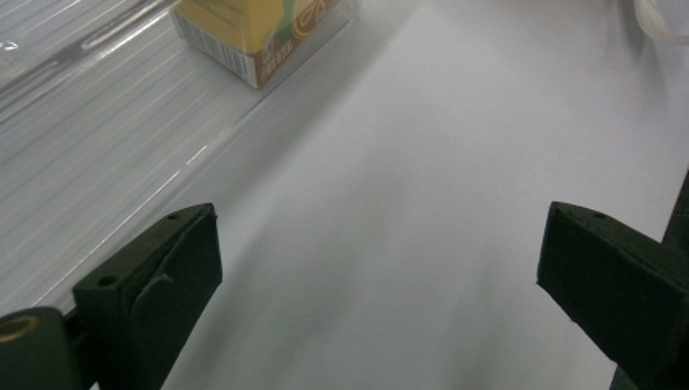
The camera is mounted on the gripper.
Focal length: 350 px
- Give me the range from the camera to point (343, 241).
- about 13.7 cm
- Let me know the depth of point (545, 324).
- about 14.8 cm
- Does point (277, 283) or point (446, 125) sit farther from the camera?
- point (446, 125)
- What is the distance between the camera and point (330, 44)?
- about 16.3 cm
